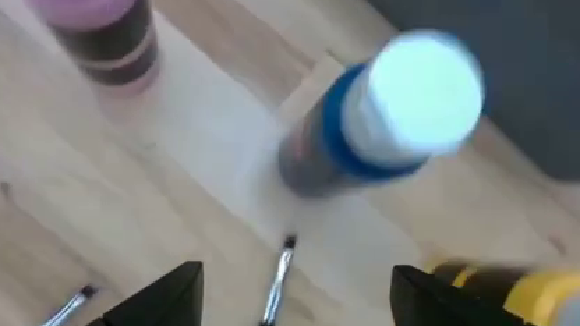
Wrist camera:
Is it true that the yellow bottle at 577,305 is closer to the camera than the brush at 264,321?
Yes

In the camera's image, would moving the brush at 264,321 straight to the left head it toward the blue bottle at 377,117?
No

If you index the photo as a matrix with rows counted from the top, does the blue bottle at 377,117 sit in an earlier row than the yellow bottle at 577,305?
Yes

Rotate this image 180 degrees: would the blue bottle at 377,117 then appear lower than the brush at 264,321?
Yes

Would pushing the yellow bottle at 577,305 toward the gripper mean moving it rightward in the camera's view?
No

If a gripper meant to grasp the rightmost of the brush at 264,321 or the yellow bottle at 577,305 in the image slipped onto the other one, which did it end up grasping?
The brush

